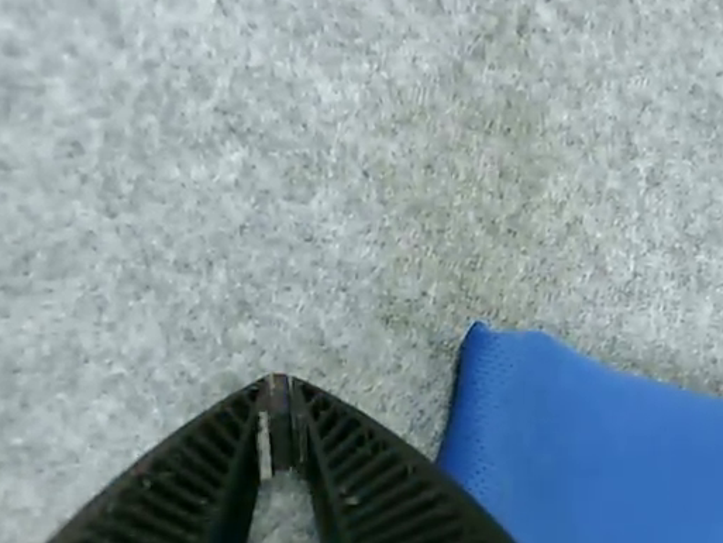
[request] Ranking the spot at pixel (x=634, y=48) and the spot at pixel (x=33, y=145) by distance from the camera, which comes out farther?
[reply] the spot at pixel (x=634, y=48)
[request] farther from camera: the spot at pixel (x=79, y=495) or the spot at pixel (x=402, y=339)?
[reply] the spot at pixel (x=402, y=339)
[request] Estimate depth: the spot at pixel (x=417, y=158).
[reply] 139 millimetres
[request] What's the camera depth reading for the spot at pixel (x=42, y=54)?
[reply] 110 millimetres
